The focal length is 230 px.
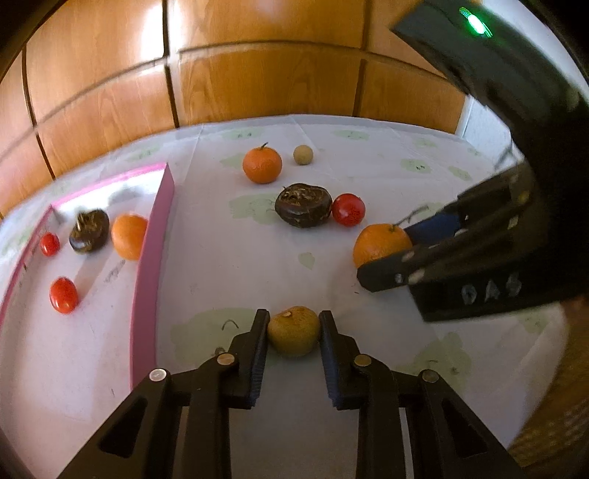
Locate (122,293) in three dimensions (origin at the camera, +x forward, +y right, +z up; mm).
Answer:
(125, -120, -26)

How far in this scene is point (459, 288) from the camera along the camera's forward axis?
0.054 meters

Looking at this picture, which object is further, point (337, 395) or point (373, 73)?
point (373, 73)

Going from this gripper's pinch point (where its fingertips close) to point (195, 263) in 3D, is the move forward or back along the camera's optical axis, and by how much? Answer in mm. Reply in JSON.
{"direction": "forward", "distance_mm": 21}

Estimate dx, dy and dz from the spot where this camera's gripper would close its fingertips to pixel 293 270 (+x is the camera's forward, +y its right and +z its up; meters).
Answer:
(0.022, 0.001, 0.025)

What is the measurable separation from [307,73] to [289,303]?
1.452 ft

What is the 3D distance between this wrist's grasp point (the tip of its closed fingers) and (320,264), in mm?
44

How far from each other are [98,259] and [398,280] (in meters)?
0.226

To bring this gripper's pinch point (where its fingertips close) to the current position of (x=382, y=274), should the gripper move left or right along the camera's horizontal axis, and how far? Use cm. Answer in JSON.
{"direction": "right", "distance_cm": 5.0}

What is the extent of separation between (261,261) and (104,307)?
0.123 m

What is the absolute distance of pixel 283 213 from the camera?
0.173m

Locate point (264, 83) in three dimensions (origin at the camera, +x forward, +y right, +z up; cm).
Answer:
(34.0, -5.3, 33.5)

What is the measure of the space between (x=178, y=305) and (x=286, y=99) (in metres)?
0.431

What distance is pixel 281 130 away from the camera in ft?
1.062

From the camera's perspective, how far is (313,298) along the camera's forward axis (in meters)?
0.140

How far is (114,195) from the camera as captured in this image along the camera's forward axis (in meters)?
0.188

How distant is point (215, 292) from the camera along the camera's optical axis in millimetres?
138

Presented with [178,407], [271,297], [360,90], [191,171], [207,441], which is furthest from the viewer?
[360,90]

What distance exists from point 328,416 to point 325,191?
0.534 ft

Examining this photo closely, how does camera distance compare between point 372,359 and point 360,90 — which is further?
point 360,90

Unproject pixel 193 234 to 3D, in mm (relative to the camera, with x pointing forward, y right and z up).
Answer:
(170, -80, 18)

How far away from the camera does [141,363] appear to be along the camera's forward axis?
0.272ft

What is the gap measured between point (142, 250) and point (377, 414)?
141 mm

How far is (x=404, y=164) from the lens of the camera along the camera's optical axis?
0.917 feet

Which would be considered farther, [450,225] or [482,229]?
[450,225]

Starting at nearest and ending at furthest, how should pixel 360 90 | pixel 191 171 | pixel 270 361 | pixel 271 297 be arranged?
pixel 270 361 → pixel 271 297 → pixel 191 171 → pixel 360 90

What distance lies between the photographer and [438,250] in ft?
0.263
